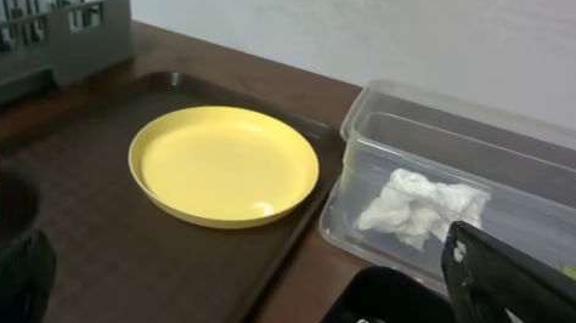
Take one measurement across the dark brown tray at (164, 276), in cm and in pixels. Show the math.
Real size ≈ 24.5 cm
Opposite edges: (40, 204), (320, 204)
Size in the image = 320 - 40 = 280 px
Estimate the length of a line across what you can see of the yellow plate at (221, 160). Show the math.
Real size ≈ 18.1 cm
Opposite edges: (130, 167), (317, 167)
Size in the image = 317 - 130 = 187 px
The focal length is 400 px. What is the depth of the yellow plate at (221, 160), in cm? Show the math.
Depth = focal length * real size / size in the image = 400 * 18.1 / 187 = 38.7 cm
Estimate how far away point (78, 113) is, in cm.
46.1
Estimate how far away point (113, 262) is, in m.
0.290
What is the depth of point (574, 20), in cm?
44.9
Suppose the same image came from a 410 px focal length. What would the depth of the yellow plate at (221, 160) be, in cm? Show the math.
Depth = focal length * real size / size in the image = 410 * 18.1 / 187 = 39.7 cm
